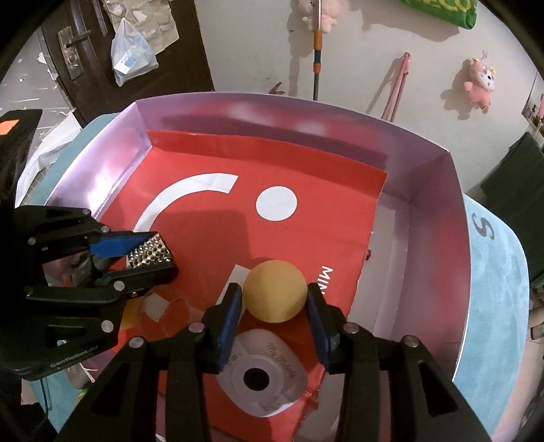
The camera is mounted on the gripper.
Before I pick it up, is the yellow ball located at (274,292) wider than 0.048 metres?
a) Yes
b) No
b) No
Checking: how far is the yellow ball located at (274,292) from my camera right now?
a) 0.113 metres
b) 0.170 metres
a) 0.113 metres
